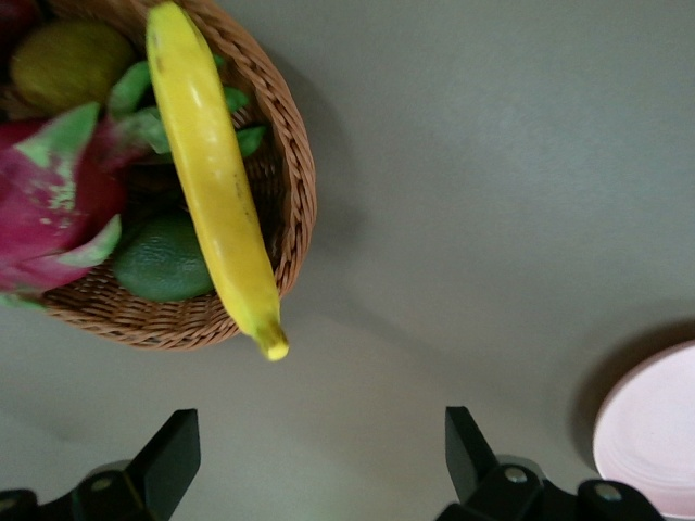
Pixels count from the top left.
If the apple and the banana traded places in a tray, with the banana moving to where the apple is, which way in the image would the banana move, left or right?
A. right B. left
=> B
Suppose the picture were reflected as in a mirror. Where would the gripper sit relative to the banana, left or right?
A. right B. left
=> B
